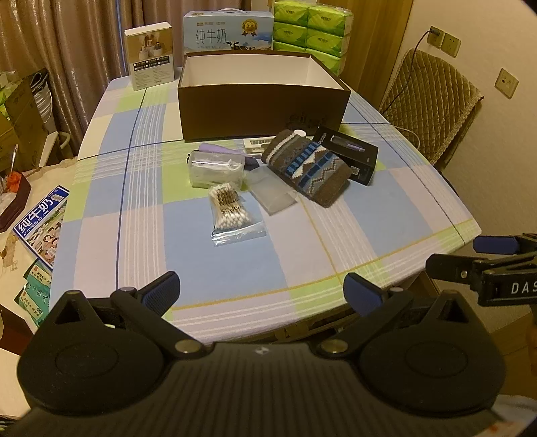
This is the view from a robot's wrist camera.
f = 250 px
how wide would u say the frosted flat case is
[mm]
53 mm
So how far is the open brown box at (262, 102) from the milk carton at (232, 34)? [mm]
378 mm
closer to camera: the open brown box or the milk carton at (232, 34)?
The open brown box
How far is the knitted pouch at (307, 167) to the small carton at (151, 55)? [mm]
556 mm
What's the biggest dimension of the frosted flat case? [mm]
80 mm
